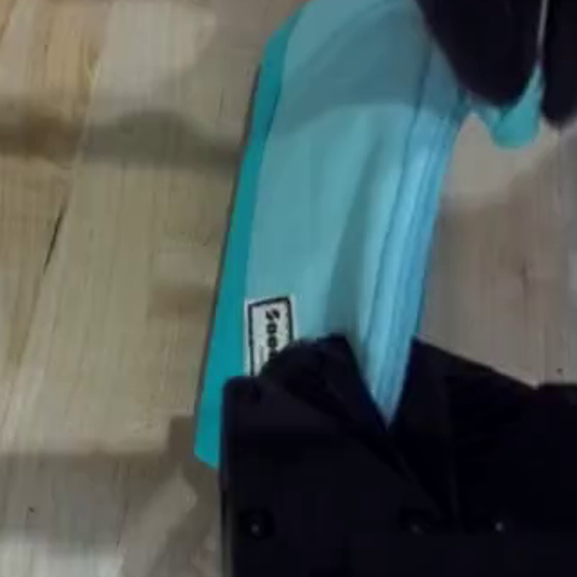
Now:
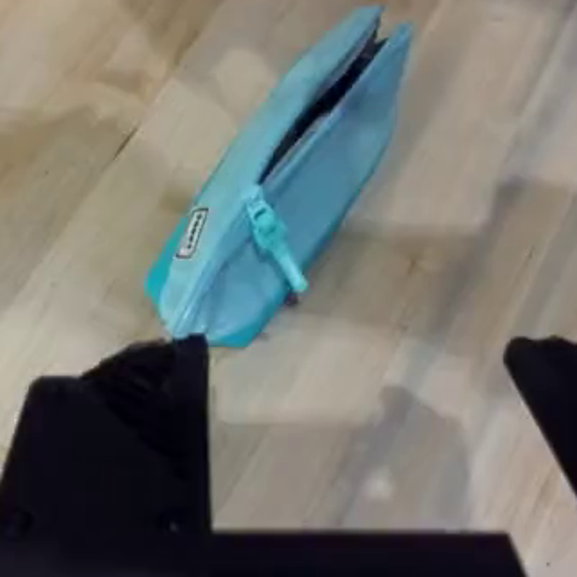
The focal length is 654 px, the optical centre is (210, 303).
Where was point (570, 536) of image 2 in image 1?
out of view
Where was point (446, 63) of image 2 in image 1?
hidden
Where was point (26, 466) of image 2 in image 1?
on the gripper
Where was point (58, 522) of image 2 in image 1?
on the gripper
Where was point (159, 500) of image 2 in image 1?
on the gripper
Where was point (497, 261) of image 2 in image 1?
out of view
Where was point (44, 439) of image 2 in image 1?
on the gripper
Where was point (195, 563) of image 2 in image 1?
on the gripper
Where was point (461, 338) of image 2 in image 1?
out of view
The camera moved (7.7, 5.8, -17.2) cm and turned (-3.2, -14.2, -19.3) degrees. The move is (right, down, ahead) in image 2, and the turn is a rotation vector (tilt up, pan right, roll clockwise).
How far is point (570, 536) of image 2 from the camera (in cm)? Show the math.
Same point in image 1: out of view, so can't triangulate
Depth by eye: about 38.0 cm
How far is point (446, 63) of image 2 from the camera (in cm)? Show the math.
Same point in image 1: hidden, so can't triangulate
Depth by eye: about 46.7 cm
